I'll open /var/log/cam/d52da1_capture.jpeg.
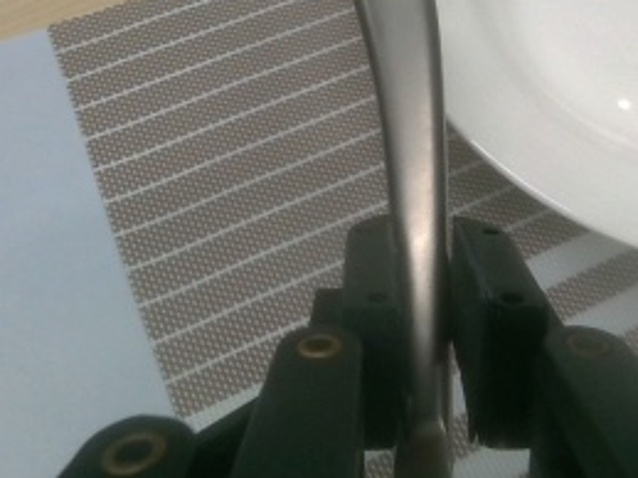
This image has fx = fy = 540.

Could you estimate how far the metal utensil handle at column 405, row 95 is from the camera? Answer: About 4in
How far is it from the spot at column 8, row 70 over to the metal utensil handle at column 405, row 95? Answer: About 7in
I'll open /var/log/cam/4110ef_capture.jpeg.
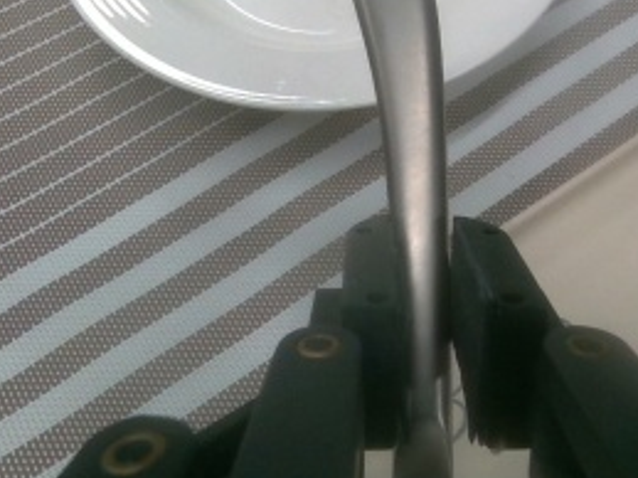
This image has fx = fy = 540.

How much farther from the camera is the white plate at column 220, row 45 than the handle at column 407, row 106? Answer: About 4in
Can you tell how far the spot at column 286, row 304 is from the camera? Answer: About 8in
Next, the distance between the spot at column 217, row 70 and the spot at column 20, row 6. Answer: About 5in
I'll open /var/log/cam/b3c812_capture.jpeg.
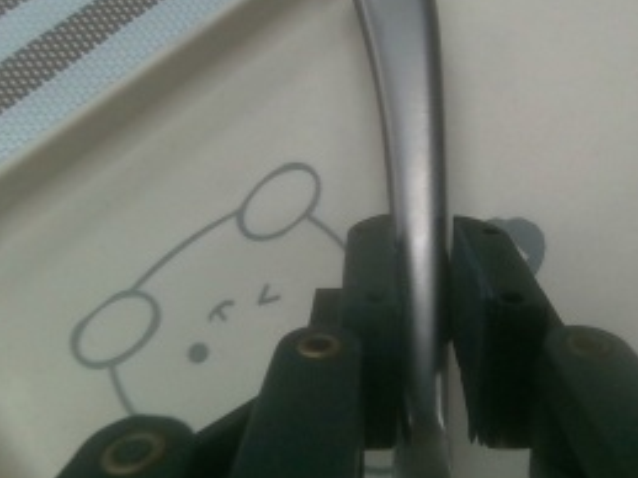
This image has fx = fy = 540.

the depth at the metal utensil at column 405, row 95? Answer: About 4in
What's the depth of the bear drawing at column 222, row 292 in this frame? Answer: About 5in
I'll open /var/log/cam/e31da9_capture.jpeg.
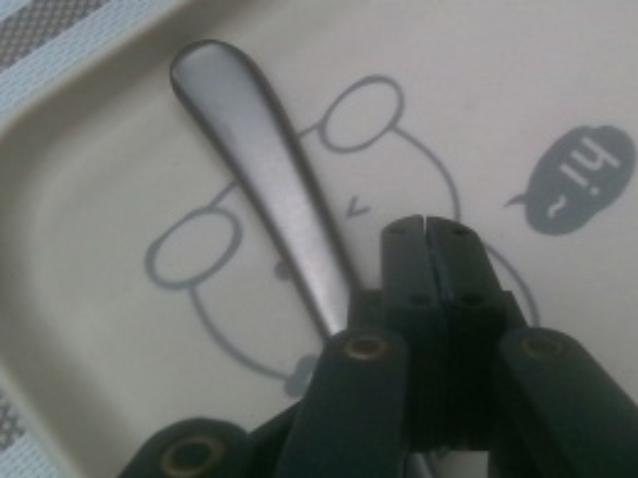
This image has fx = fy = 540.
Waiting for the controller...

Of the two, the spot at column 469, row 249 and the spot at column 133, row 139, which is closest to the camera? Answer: The spot at column 469, row 249
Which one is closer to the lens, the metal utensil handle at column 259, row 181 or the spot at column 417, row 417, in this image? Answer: The spot at column 417, row 417
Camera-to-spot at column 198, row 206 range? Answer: About 5in
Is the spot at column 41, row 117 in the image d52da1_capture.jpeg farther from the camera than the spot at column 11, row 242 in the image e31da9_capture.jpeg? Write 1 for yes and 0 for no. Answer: 1
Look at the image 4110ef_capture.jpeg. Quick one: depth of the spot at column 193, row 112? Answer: About 9in
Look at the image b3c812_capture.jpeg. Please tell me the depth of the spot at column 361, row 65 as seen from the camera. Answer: About 5in
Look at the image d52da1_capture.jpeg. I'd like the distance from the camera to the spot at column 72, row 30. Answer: About 8in
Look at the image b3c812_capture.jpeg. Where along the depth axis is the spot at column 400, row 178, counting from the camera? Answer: About 4in
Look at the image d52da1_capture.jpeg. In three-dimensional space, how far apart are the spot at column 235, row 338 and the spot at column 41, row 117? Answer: About 4in
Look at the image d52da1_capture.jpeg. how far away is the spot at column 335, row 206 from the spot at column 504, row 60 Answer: About 3in
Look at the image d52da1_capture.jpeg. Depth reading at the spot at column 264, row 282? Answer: About 7in
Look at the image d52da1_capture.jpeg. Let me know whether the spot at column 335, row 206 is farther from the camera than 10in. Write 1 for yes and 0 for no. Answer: 0
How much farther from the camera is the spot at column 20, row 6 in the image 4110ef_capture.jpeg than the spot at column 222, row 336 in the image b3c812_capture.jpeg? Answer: 5in
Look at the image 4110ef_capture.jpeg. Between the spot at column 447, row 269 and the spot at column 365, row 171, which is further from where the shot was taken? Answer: The spot at column 365, row 171
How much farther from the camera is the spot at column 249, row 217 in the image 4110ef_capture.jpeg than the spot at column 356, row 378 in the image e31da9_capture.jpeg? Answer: 6in
